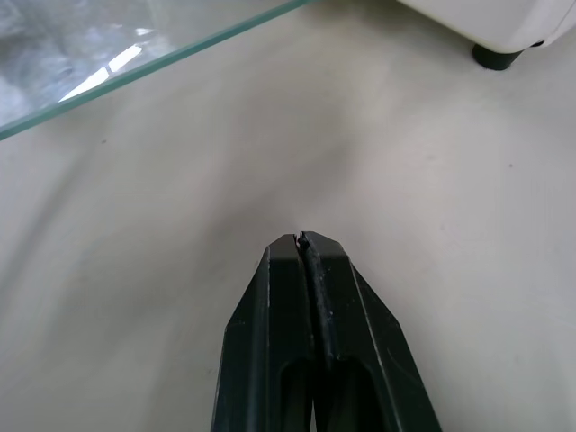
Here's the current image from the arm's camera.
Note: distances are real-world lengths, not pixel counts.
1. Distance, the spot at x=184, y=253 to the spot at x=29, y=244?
approx. 5.1 cm
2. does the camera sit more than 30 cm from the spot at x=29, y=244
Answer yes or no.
no
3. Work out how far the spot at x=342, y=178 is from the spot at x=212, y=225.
approx. 4.6 cm
